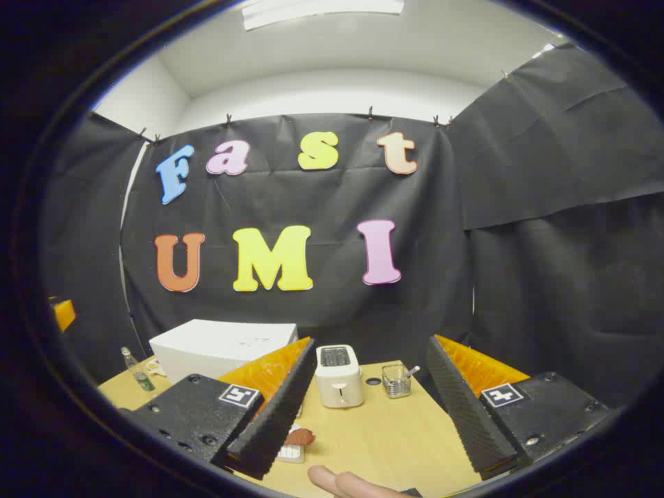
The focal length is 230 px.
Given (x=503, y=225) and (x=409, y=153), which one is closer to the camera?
(x=503, y=225)

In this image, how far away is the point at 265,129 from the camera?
966 millimetres

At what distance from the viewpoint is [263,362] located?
110 millimetres

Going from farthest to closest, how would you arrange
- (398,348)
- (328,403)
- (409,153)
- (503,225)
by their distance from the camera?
(409,153), (398,348), (503,225), (328,403)

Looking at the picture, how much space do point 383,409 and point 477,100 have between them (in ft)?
4.86

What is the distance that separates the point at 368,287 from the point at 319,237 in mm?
311

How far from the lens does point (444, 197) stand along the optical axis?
94.4cm

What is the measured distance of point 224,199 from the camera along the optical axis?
92.4cm

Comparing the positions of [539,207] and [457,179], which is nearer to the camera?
[539,207]

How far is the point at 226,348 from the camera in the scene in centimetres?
47.2

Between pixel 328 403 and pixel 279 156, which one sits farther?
pixel 279 156

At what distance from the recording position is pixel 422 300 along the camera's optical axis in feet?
2.96

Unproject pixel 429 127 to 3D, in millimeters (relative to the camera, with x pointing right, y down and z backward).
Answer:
(537, -813, -1015)

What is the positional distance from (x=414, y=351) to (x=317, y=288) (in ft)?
1.84

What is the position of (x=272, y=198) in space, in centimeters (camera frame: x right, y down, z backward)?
(-27.1, -25.2, -94.4)

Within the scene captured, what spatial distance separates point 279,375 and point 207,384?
1.60 inches

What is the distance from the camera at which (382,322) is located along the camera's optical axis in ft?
2.90

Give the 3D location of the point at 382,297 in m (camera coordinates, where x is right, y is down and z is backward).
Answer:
(0.212, 0.235, -0.897)

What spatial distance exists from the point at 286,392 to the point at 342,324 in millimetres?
846

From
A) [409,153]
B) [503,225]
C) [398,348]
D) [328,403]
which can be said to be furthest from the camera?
[409,153]

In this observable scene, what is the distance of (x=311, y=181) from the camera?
3.137 feet

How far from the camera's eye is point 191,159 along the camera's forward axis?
93.0 cm

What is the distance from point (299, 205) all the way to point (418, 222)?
1.766 feet
